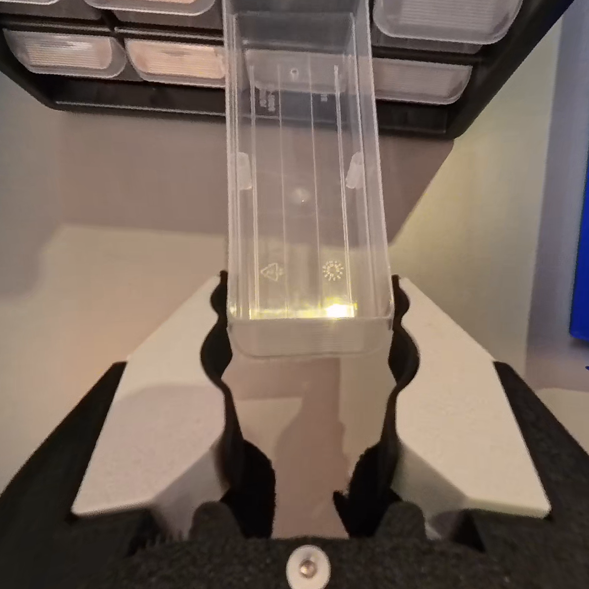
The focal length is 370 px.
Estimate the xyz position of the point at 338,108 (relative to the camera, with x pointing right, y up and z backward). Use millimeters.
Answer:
(19, 78, -162)

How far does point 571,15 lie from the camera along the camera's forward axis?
24.7cm

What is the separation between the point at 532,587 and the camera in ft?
0.145

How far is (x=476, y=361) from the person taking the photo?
0.286 ft

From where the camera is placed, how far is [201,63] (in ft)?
0.656

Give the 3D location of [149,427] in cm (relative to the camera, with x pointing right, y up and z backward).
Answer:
(-2.9, -2.7, -7.5)

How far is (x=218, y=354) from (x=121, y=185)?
0.199 metres

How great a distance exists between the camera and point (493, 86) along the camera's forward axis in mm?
184

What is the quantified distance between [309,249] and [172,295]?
0.134m

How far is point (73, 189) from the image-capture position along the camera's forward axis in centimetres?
25.6

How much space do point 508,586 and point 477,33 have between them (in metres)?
0.183

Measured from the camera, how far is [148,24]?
0.621ft

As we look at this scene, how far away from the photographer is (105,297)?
25.1cm

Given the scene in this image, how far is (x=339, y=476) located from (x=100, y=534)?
0.680 ft

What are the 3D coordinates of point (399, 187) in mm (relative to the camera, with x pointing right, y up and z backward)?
(70, 69, -246)

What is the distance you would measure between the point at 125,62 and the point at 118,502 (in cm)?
22.1

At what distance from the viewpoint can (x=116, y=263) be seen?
0.252m

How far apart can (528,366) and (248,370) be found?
0.186 meters
